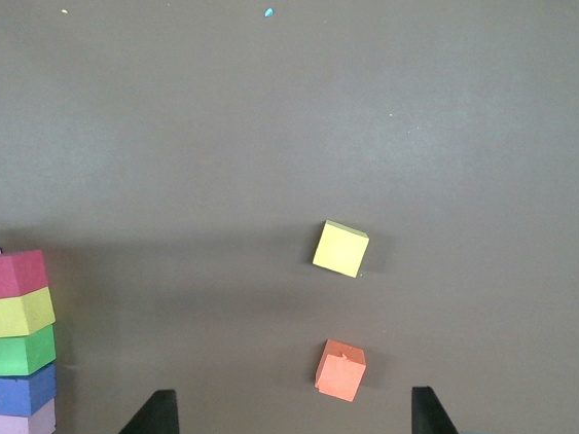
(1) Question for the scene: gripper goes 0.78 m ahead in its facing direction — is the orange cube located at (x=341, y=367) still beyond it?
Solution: no
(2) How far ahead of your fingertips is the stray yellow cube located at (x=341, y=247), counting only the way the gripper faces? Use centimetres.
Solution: 38
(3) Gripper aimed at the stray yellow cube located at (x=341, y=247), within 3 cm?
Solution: no
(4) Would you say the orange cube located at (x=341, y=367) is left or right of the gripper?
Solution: right
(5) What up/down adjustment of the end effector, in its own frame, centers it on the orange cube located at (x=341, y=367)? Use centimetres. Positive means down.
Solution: 16
